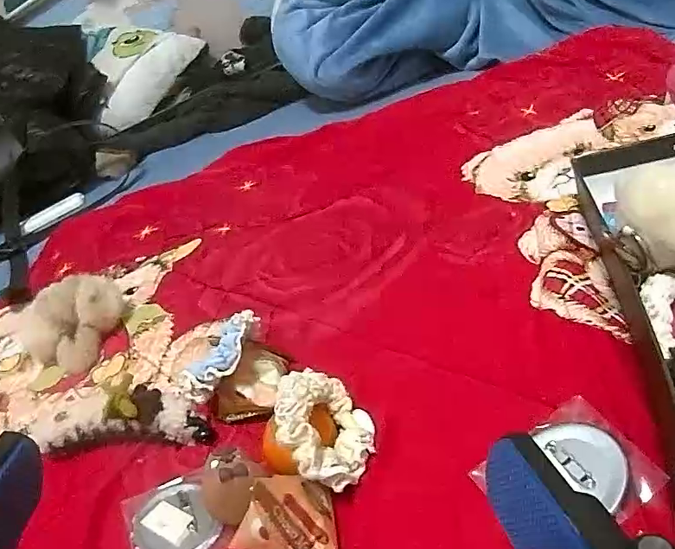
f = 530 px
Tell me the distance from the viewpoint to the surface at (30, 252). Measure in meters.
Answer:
Roughly 0.785 m
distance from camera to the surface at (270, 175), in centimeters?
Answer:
Roughly 62.1 cm
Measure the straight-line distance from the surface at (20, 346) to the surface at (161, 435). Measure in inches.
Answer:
Roughly 11.3 in
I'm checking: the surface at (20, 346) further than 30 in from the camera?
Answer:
Nope
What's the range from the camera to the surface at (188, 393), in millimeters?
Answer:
Roughly 300 mm
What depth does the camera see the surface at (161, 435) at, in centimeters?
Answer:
Roughly 30.4 cm
